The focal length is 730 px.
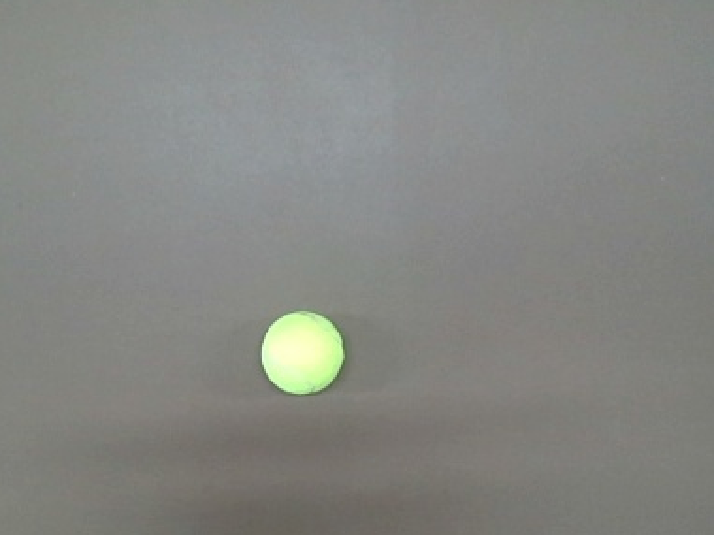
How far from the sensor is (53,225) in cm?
57.3

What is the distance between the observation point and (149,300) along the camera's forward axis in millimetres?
582

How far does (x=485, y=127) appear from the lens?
23.23 inches

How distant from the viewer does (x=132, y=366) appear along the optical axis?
0.58 metres

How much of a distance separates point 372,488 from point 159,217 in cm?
28.4

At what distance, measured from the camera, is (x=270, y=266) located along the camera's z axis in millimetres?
586

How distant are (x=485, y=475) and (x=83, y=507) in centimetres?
33.8

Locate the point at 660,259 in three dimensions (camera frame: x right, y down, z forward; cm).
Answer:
(24.5, -0.6, 60.3)

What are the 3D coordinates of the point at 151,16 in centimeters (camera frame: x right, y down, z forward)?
(-16.0, -19.5, 57.1)

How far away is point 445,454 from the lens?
605mm

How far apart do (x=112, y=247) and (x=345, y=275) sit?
0.19m

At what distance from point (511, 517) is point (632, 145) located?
1.047ft

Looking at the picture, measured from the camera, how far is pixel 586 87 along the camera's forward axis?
59.3cm

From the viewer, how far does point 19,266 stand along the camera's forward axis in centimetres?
57.3
